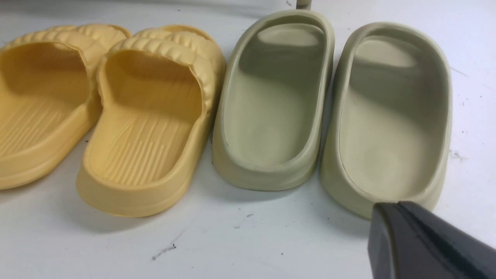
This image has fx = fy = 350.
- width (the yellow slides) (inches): 3.7
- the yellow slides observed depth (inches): 11.9
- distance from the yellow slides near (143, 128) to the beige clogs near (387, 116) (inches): 8.3
